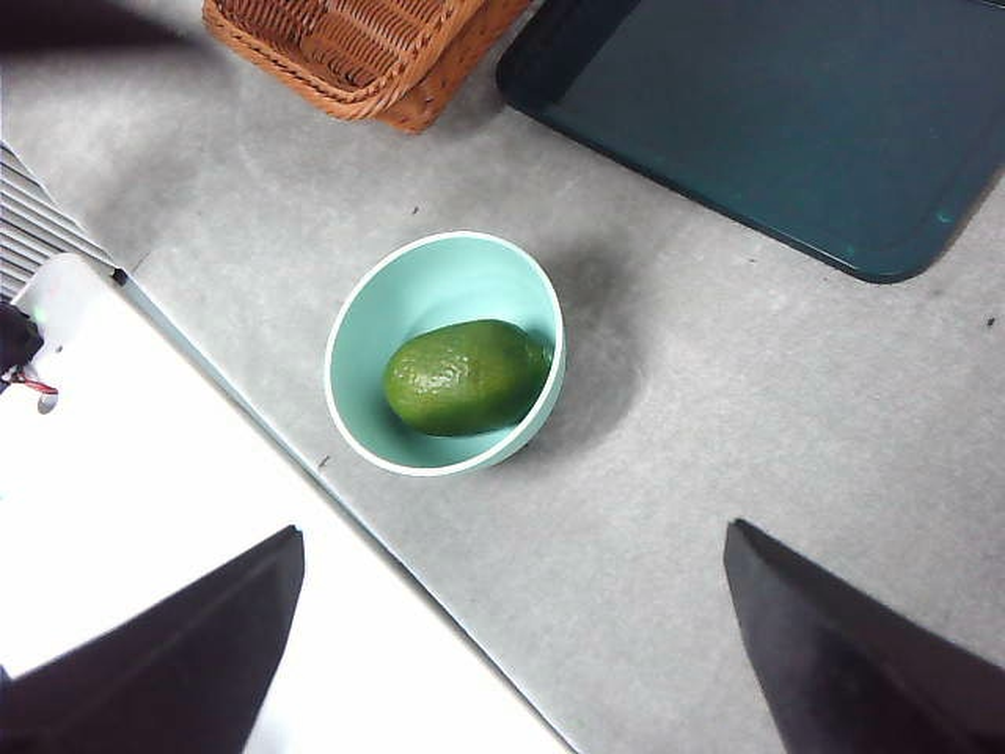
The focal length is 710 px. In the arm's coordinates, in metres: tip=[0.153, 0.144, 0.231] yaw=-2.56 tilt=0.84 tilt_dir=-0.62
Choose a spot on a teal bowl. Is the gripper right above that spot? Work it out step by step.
Teal bowl: pixel (459, 275)
Where the gripper would land: (693, 624)
Offset right in the picture ≈ -0.099 m
Offset up in the picture ≈ 0.169 m
Picture right, in the arm's axes = (cos(yaw), sin(yaw)) = (cos(-2.56), sin(-2.56)) = (-0.836, -0.549)
Picture up, in the arm's axes = (-sin(yaw), cos(yaw)) = (0.549, -0.836)
Move = offset right × picture right + offset up × picture up = -0.099 × (-0.836, -0.549) + 0.169 × (0.549, -0.836) = (0.176, -0.087) m
Goal = tip + move = (0.153, 0.144) + (0.176, -0.087) = (0.329, 0.057) m
Distance to move = √(0.176² + (-0.087)²) = 0.196 m
Lined up (within 0.02 m)? 0.196 ≥ 0.02, so no
